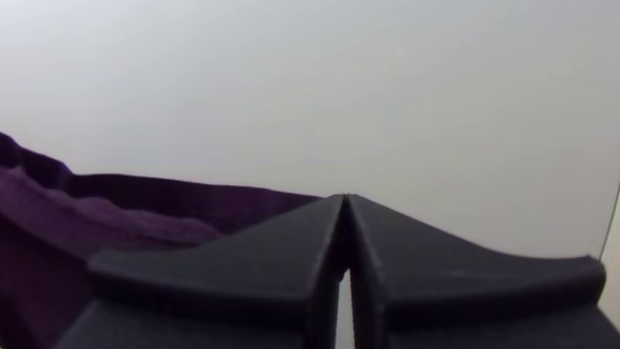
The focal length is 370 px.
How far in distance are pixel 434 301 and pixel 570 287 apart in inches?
0.75

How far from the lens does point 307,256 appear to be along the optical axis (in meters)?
0.057

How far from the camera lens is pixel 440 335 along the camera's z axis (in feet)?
0.132

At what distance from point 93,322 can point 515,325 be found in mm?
54

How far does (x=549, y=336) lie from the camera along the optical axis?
0.118 ft

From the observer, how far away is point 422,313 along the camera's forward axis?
40mm

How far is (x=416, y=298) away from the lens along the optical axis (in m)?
0.039

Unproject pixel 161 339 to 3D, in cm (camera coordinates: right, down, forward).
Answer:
(-1.9, 2.1, 4.0)

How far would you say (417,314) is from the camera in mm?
40

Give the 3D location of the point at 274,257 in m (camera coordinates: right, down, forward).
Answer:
(-0.006, 0.013, 0.056)

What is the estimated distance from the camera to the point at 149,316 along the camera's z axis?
43mm

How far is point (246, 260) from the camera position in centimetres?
5.4

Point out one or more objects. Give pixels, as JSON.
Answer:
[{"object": "white board", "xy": [318, 45]}]
